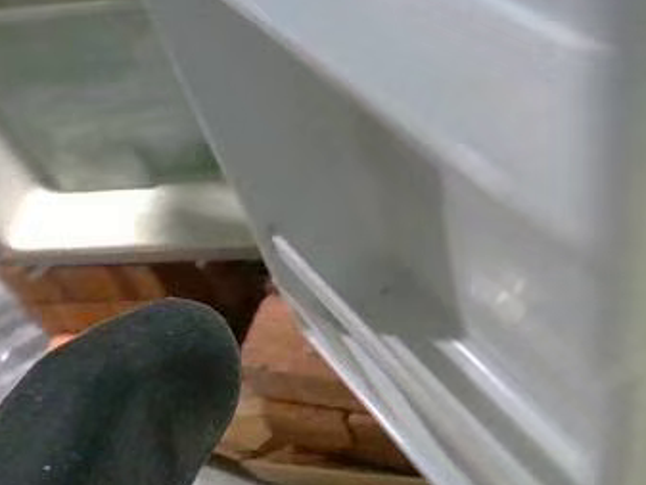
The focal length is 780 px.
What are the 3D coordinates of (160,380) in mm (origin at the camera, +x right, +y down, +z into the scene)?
(-17, 15, 84)

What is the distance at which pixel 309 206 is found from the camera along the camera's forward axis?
0.522m

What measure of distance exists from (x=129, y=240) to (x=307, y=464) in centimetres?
30.5

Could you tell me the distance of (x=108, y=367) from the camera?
0.079 metres

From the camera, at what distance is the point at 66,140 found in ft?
2.869

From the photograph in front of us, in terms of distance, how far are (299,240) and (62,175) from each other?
0.467 meters

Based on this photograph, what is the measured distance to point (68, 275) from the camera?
0.939 meters

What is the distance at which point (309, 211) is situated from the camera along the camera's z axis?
0.524 m

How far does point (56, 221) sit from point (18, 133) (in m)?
0.101

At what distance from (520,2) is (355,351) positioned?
0.318 meters

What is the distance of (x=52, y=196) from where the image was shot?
3.048 feet

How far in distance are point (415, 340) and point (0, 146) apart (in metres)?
0.564

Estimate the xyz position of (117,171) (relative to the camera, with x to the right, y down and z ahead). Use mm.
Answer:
(-222, -76, 894)

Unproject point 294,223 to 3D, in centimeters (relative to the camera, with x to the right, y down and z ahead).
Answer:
(-1.8, -1.2, 53.2)

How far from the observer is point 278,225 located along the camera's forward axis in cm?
53.4

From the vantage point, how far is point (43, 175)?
919 mm

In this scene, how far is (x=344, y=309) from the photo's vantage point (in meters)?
0.544
